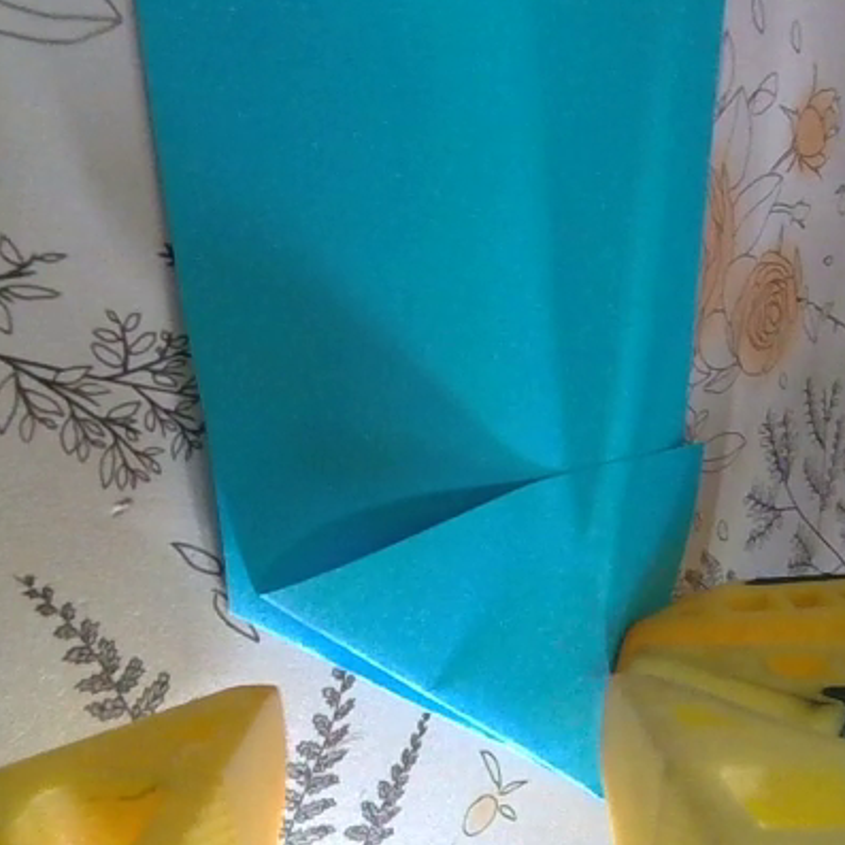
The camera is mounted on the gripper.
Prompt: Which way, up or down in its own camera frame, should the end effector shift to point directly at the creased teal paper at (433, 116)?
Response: up

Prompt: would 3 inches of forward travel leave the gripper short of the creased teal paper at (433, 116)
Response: no

